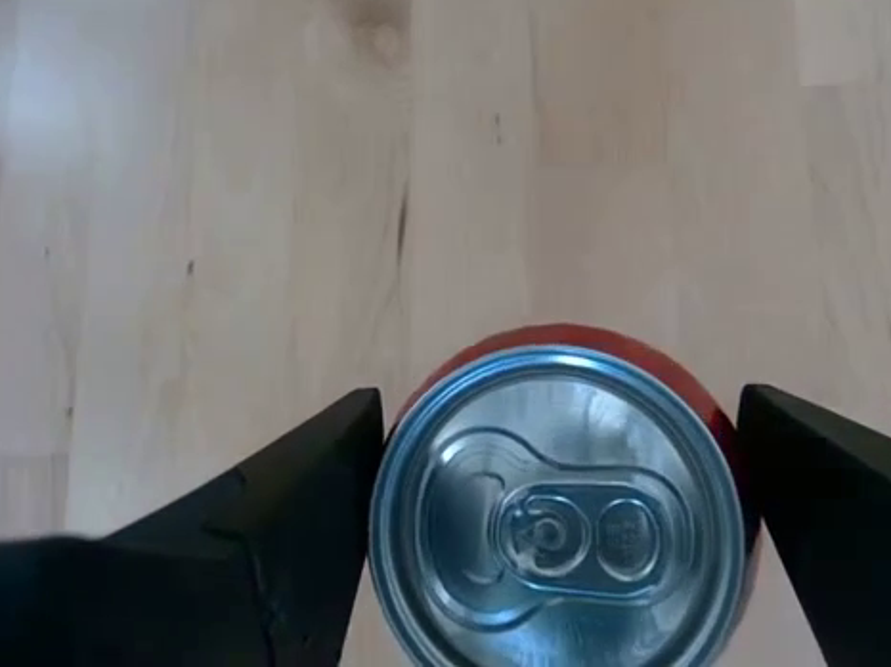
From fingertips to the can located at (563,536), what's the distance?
~0.9 inches
